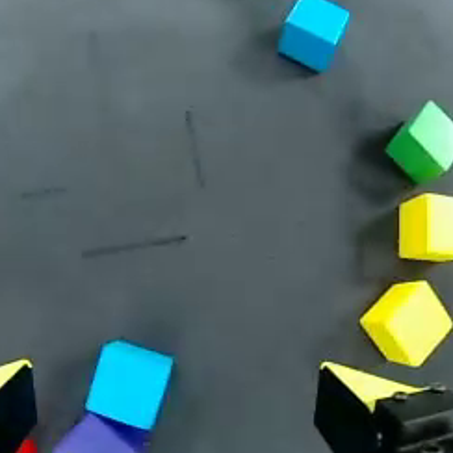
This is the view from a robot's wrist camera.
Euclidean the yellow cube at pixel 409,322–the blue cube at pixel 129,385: 13 cm
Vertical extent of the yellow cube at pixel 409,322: 3 cm
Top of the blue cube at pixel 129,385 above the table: 3 cm
